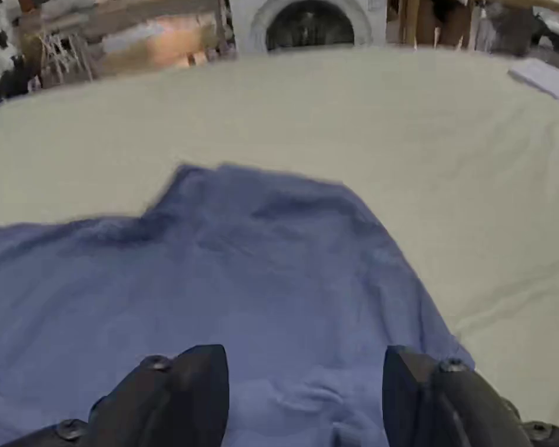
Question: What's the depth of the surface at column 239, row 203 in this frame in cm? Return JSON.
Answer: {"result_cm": 30.5}

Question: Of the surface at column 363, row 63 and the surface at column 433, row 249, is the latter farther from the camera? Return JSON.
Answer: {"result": false}

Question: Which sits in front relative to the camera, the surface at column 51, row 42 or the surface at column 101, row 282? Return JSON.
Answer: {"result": "surface at column 101, row 282"}

